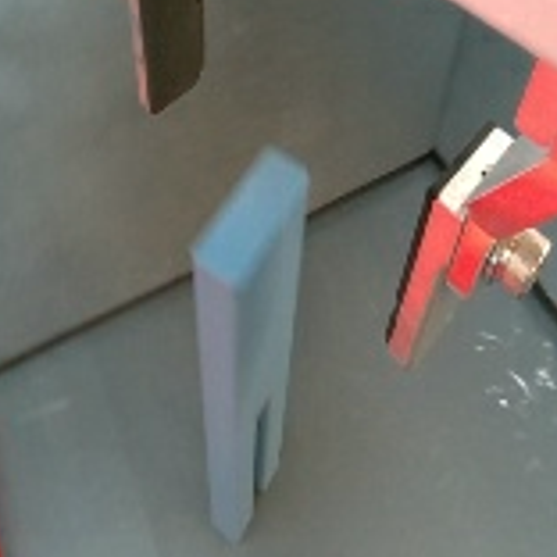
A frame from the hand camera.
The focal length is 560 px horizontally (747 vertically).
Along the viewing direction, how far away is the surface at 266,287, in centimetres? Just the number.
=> 16.8
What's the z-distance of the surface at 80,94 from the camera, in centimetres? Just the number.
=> 29.7
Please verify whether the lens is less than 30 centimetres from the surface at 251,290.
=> yes
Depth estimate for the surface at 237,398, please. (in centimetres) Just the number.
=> 18.3
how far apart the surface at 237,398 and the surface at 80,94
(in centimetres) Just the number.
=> 18.0
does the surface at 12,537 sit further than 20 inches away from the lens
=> no
